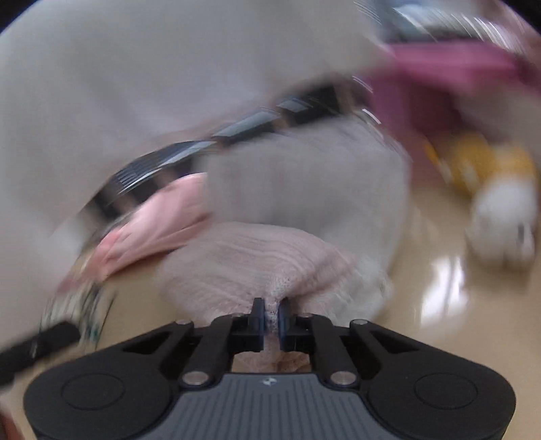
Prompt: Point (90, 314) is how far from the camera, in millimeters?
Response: 279 millimeters.

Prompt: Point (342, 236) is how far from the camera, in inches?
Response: 8 inches.

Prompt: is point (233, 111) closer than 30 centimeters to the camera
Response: No.

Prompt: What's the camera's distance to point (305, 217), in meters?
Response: 0.24 meters.

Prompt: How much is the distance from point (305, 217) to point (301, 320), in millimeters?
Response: 158 millimeters.

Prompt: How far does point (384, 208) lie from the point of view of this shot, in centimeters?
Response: 20 centimeters.

